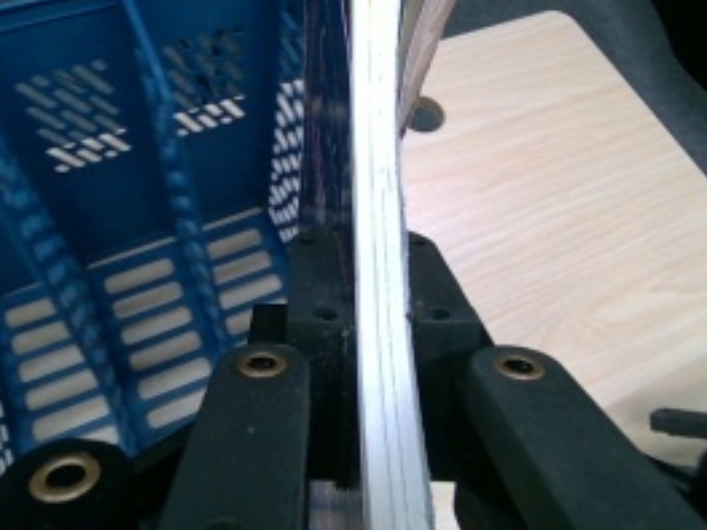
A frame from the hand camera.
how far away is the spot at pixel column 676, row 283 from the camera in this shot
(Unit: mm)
Roughly 577mm.
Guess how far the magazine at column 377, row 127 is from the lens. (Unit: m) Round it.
Roughly 0.09m.
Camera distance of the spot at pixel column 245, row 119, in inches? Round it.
Roughly 17in.
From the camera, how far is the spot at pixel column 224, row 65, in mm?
Roughly 360mm.
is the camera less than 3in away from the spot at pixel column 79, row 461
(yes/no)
Yes.
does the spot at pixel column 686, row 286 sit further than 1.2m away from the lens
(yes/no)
No.
